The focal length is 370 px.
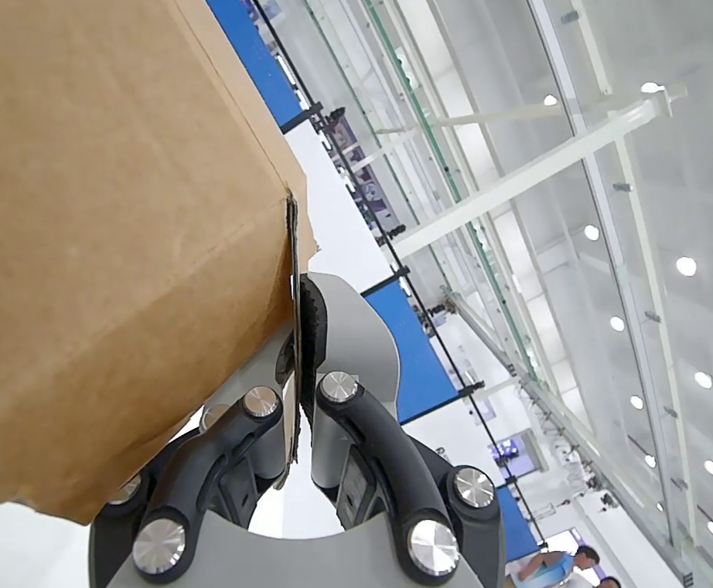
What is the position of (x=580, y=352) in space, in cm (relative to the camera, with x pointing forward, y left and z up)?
(607.0, -343.7, -94.3)

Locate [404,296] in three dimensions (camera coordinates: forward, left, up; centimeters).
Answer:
(336.2, -36.5, -4.3)

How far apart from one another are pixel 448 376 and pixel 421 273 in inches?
107.03

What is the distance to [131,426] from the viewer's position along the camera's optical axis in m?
0.085

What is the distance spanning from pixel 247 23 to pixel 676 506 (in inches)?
290.18

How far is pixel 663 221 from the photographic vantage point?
4041mm

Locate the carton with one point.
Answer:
(37, 191)

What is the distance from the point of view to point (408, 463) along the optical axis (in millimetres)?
72

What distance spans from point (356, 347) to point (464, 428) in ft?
13.271

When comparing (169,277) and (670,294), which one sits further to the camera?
(670,294)

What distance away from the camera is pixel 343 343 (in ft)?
0.341

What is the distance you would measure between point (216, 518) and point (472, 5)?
228.04 inches

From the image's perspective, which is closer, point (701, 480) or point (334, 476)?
point (334, 476)

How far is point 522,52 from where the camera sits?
4244 mm

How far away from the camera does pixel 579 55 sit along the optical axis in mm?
3712

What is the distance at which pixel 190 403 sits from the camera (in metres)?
0.096

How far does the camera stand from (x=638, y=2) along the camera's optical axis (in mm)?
3117

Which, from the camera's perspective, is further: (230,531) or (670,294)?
(670,294)
